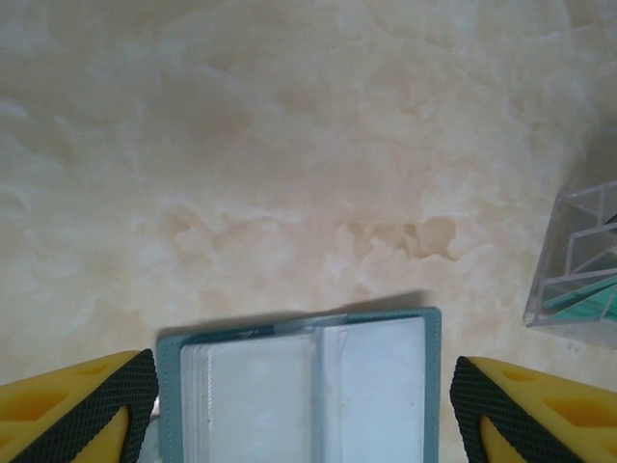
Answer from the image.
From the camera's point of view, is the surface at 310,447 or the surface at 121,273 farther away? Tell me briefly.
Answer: The surface at 310,447, it's more distant.
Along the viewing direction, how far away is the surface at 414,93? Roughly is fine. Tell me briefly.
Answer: Roughly 22 centimeters.
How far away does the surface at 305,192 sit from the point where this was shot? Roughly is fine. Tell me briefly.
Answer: Looks like 20 centimeters.
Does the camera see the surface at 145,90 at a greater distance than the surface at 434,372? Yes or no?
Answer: no
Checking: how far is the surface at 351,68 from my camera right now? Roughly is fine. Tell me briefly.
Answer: 21 centimeters, roughly.
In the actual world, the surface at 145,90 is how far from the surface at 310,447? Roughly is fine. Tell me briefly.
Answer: They're about 20 centimeters apart.
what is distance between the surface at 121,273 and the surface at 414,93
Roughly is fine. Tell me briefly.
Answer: I get 19 centimeters.
